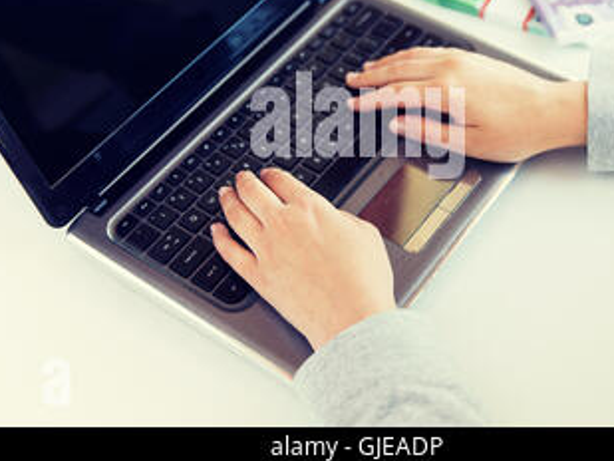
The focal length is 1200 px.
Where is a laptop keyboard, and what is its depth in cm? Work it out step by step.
Position in the image: (231, 153)
Edges: (155, 265), (394, 18)
Span in the image = √((394 − 155)² + (265 − 18)²) = 344 px
Actual span ≈ 24.7 cm
Depth = focal length × actual span / span in the image = 1200 × 24.7 / 344 = 86.2 cm
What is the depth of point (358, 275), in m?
0.81
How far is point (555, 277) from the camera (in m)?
0.83
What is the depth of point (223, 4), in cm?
91.5
